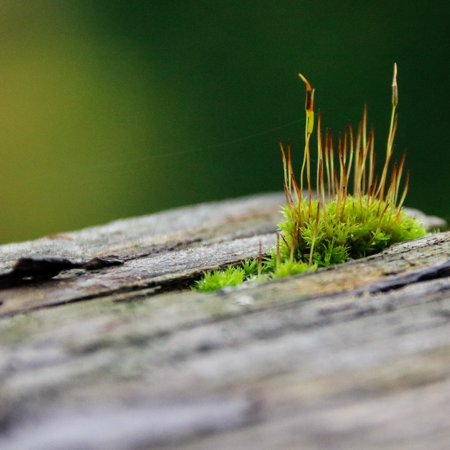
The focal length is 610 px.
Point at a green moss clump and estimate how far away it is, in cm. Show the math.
Location: (333, 205)
Endpoints: (199, 290), (396, 127)
Span in pixels = sqrt((396 - 199)^2 + (290 - 127)^2) = 256 px
Real span: about 3.5 cm
Depth = focal length * real span / span in pixels = 610 * 3.5 / 256 = 8.3 cm
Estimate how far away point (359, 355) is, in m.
0.06
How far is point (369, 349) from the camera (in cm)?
5.7
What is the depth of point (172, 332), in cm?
6.0
